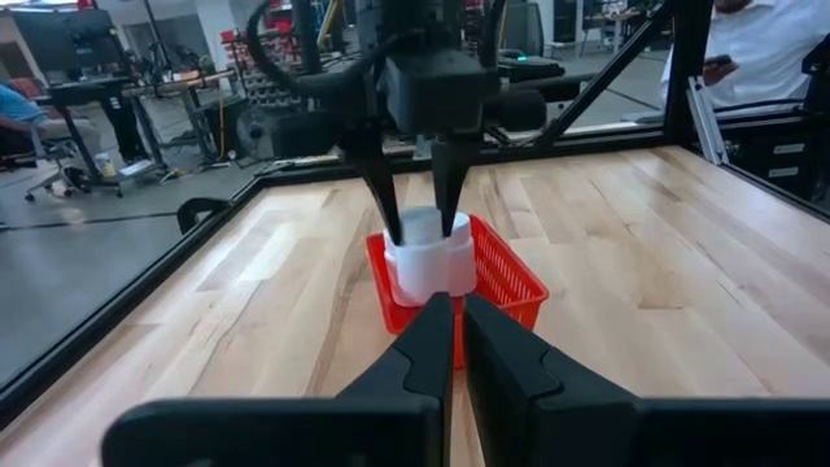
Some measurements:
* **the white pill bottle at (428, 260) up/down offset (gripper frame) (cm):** 7 down
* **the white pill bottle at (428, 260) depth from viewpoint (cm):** 33
